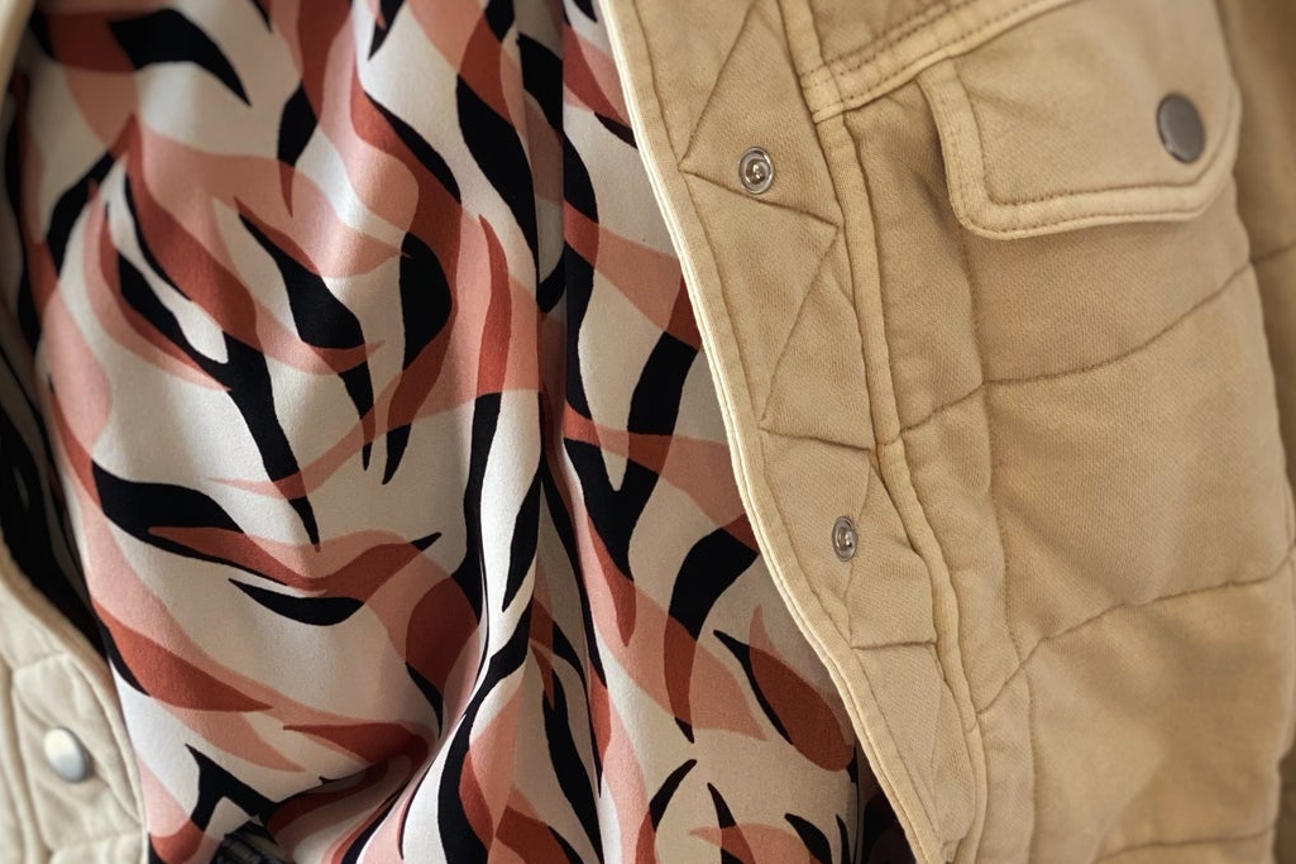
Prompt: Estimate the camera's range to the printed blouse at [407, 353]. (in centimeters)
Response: 85.2 cm

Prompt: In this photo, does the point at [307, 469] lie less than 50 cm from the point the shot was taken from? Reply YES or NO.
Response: NO

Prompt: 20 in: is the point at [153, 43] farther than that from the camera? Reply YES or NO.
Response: YES

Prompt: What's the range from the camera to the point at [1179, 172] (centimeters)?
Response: 87.3 cm

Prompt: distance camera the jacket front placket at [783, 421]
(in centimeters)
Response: 83.1 cm

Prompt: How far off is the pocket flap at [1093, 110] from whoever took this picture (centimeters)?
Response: 85.6 cm

